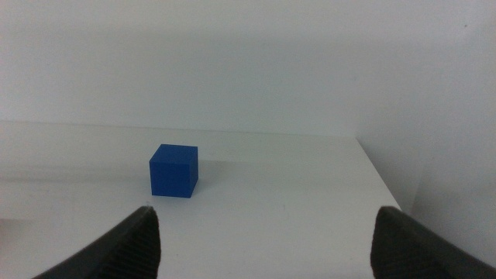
- Does the blue cube located at (173, 170) lie closer than 15 cm to the tips of the claw? True or false?
= False
